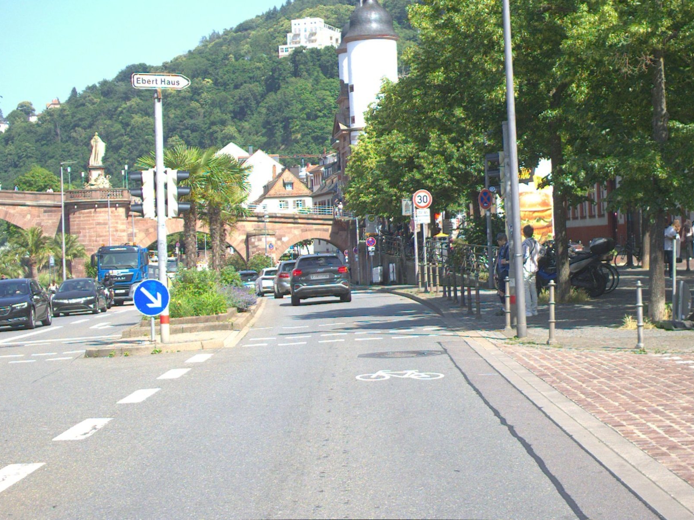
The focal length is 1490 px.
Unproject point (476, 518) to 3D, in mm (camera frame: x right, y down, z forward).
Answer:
(702, 1401, 8096)

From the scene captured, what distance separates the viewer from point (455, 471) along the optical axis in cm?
985

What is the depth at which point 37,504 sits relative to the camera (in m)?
8.98

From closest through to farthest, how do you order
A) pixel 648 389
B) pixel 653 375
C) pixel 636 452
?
pixel 636 452 < pixel 648 389 < pixel 653 375

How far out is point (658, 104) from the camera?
24.2m

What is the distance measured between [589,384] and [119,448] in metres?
5.83

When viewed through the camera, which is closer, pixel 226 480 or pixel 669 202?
pixel 226 480

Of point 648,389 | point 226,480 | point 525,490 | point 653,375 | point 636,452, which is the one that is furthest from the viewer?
point 653,375

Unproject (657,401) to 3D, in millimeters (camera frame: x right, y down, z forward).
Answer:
(2795, 1263, 13349)

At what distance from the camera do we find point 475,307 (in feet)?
107

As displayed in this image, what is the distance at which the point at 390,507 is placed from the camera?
8.53 meters

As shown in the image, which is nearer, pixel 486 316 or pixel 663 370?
pixel 663 370

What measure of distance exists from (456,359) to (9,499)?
35.7 feet

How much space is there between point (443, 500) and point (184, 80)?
746 inches

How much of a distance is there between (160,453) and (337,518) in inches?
127

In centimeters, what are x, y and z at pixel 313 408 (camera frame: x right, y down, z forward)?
(-32, 139, 1397)

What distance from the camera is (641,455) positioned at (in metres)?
10.2

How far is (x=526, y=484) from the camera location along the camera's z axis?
30.3 ft

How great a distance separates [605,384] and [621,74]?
1050 cm

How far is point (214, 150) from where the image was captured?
35992 mm

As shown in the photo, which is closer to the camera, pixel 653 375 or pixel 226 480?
pixel 226 480

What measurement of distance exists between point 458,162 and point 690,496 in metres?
44.5

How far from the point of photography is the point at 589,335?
23.1 metres
